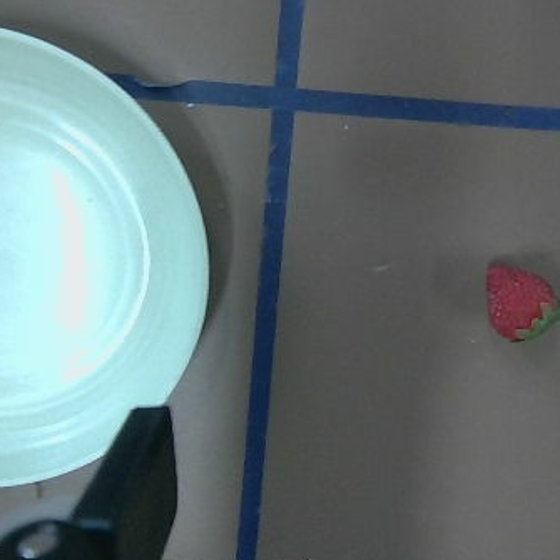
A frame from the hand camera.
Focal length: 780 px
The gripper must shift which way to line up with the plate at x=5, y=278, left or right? Left.
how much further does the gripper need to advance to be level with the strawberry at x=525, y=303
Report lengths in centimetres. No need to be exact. 18 cm.
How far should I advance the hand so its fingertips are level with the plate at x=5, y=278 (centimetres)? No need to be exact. 18 cm.
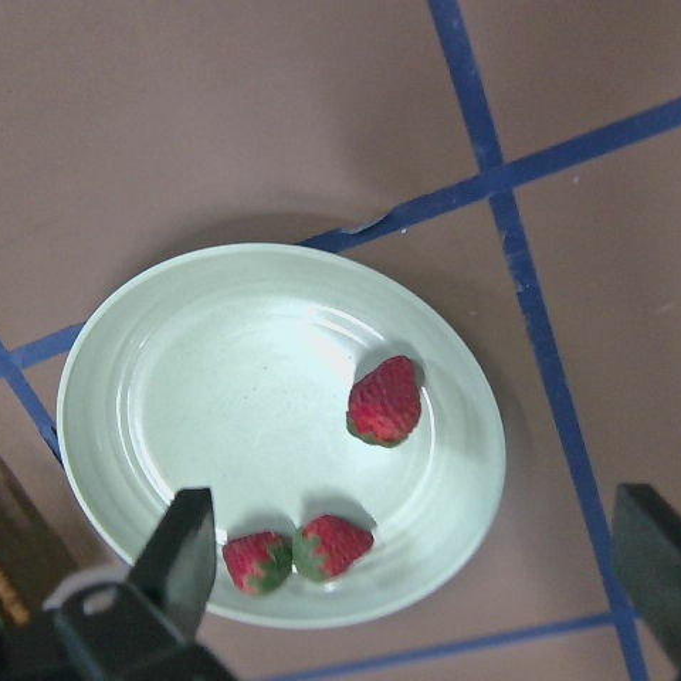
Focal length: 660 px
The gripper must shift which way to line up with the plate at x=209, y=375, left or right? Left.
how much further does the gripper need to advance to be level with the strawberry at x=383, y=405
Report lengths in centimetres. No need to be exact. 11 cm.
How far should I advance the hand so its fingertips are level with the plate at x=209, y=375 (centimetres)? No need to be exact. 14 cm.
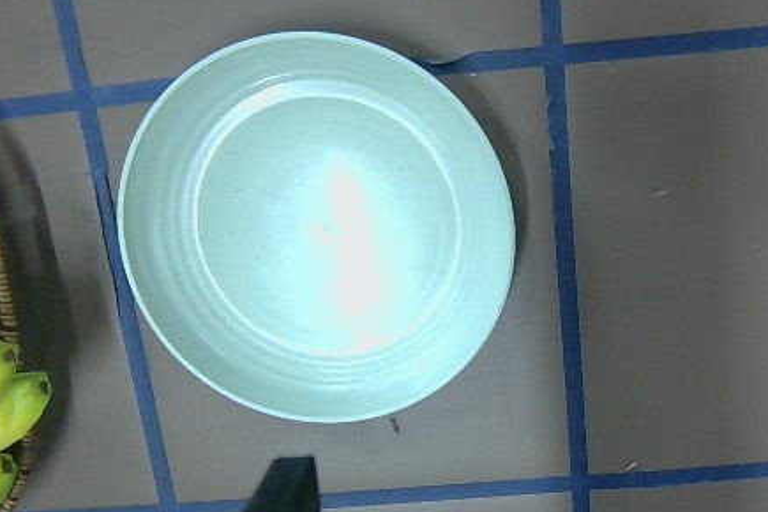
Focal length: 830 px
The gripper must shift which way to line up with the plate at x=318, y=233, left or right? Left.
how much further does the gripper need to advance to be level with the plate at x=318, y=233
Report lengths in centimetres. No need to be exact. 27 cm.
